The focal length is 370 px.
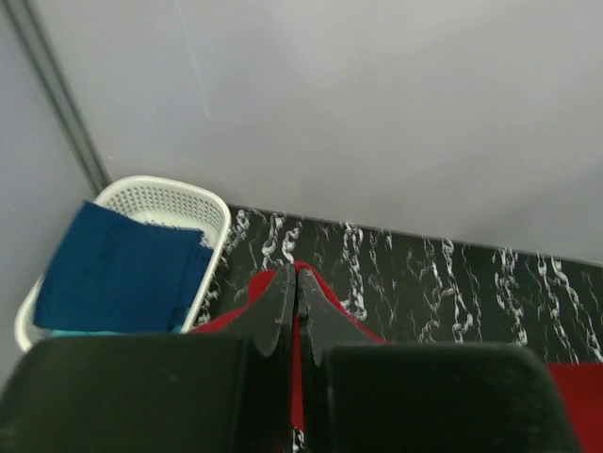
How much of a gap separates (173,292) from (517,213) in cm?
66.2

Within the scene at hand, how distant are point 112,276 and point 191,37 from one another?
1.230ft

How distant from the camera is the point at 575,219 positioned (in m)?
0.724

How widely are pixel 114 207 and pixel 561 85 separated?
2.453 feet

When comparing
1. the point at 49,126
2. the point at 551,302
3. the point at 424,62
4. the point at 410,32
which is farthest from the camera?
the point at 551,302

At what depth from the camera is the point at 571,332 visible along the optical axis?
2.384ft

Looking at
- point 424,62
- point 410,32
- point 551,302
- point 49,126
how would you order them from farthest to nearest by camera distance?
1. point 551,302
2. point 49,126
3. point 424,62
4. point 410,32

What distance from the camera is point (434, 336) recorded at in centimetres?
68.3

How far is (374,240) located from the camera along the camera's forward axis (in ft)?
2.591

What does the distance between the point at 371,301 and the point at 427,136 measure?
318 millimetres

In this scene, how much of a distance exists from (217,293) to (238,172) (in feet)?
0.756

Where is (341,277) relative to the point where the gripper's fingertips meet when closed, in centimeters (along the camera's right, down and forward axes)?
(7.8, 7.5, 57.8)

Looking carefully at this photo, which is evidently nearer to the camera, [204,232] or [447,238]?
[204,232]

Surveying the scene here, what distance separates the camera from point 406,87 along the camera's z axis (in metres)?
0.524

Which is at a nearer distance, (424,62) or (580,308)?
(424,62)

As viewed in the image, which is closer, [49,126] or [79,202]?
[49,126]

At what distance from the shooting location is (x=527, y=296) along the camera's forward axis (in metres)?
0.761

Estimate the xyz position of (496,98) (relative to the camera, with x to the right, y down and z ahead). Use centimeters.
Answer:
(27.9, -18.9, 52.6)

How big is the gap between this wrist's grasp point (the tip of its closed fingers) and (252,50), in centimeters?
44.6

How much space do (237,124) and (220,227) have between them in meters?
0.187

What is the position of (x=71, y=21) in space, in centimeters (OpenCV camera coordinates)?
(-31.2, -28.1, 48.9)

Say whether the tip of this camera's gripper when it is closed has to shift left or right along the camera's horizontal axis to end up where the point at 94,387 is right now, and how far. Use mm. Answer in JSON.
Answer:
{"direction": "left", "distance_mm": 16}

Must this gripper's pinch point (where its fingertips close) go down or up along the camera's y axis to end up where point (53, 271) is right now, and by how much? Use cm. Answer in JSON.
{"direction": "down", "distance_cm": 4.3}

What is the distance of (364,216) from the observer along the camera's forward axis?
2.558ft

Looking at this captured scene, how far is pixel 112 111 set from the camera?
23.99 inches

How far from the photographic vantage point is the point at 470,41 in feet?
1.523

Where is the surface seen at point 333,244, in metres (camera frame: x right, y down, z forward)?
(0.063, 0.031, 0.769)
